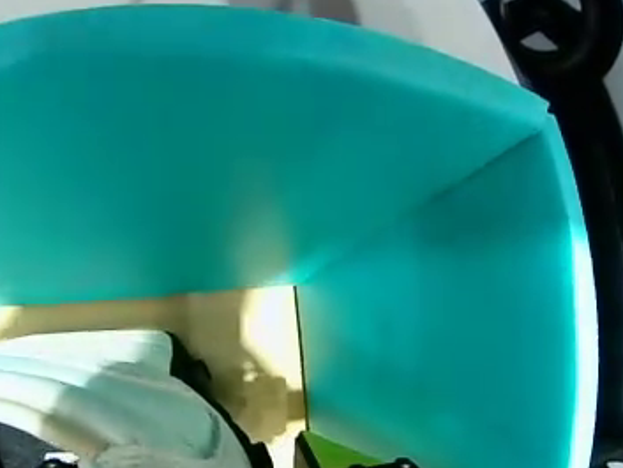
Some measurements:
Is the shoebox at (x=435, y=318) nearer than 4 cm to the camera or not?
No

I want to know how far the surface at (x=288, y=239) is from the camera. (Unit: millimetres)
101 mm

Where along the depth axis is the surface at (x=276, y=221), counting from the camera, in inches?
3.3 in

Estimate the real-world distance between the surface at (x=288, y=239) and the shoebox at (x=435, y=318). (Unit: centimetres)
4.4 cm

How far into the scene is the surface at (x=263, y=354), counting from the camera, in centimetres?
15.9 cm

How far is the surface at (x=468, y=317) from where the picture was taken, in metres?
0.077 m

